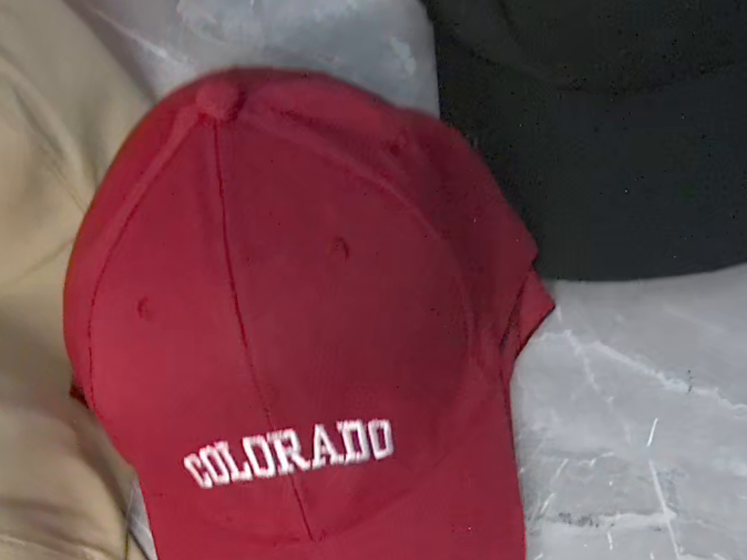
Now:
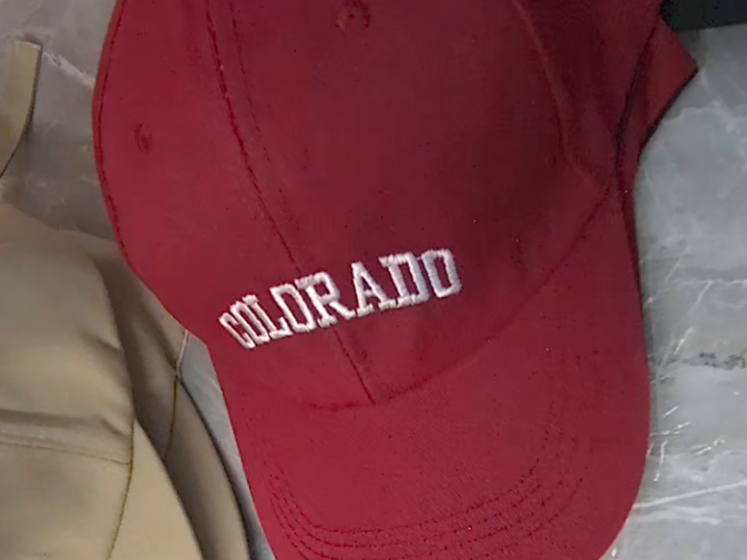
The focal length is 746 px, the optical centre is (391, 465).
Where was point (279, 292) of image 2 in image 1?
[250, 442]
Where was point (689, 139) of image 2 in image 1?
[550, 355]
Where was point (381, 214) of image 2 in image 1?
[343, 390]
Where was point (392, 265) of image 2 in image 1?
[345, 429]
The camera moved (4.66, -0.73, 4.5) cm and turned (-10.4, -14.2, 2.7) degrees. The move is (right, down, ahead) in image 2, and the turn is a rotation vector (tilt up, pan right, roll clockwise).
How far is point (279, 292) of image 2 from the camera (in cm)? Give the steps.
In image 1: (250, 442)
Lens distortion: small, but non-square pixels can throw off triangulation
Estimated depth: about 22.1 cm
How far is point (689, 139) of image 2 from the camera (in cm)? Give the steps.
In image 1: (550, 355)
Lens distortion: small, but non-square pixels can throw off triangulation
Estimated depth: about 25.3 cm
